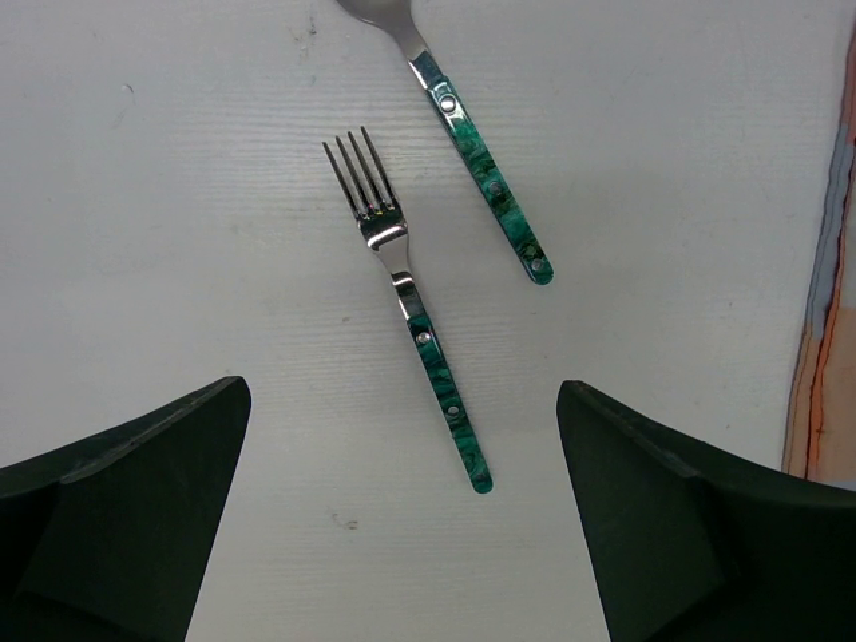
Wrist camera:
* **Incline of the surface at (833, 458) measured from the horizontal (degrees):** 0
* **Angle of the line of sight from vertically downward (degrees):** 14
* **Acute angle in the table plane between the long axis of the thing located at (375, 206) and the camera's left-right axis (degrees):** 67
